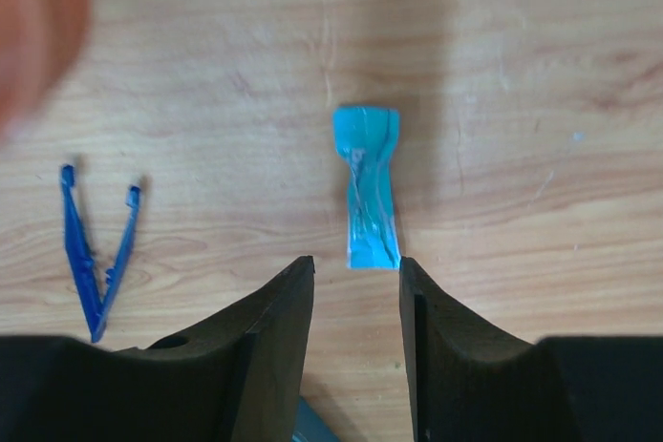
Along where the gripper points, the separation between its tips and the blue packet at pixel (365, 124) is 3.2 cm.
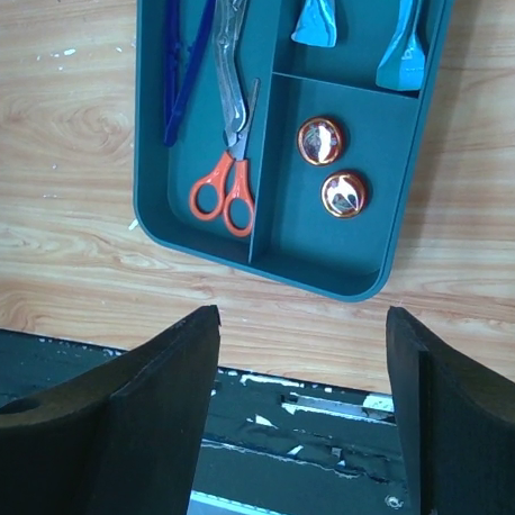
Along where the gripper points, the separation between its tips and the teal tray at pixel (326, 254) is 10.2 cm.
